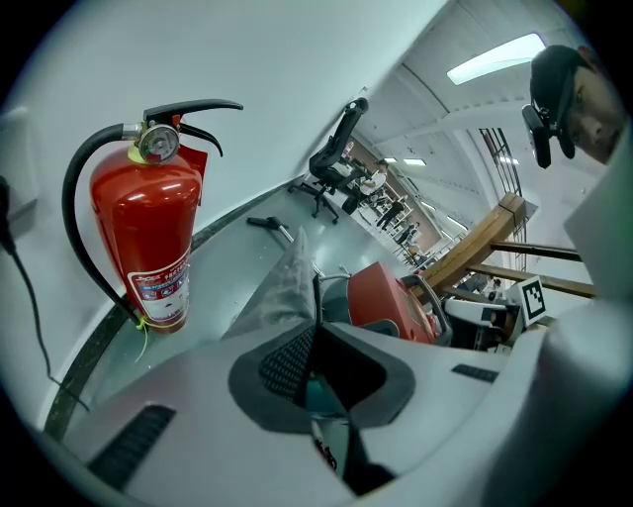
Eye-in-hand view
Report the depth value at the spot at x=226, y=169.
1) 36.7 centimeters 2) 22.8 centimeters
1
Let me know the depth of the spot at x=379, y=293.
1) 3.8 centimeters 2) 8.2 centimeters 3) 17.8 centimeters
3
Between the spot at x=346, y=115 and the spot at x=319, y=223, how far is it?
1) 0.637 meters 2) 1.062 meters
2
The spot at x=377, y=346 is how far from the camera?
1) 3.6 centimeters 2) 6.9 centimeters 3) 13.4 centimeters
2
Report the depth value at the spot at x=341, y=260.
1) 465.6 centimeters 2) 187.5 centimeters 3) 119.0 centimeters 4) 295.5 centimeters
3
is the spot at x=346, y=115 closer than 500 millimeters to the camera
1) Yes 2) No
2
